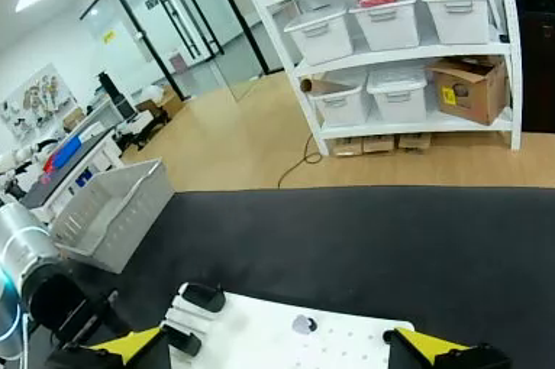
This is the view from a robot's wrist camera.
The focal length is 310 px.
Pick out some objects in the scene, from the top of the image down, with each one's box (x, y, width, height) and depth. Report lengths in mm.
- white plastic bin: [284, 4, 70, 60]; 1225 mm
- white metal shelf: [294, 26, 216, 51]; 1088 mm
- brown cardboard box: [429, 56, 80, 68]; 1148 mm
- white plastic bin: [367, 67, 60, 56]; 1357 mm
- white plastic bin: [310, 69, 61, 58]; 1551 mm
- white metal shelf: [320, 94, 193, 46]; 1401 mm
- brown cardboard box: [397, 133, 35, 17]; 1557 mm
- brown cardboard box: [362, 135, 32, 18]; 1682 mm
- brown cardboard box: [330, 137, 32, 19]; 1743 mm
- gray plastic basket: [51, 159, 123, 114]; 663 mm

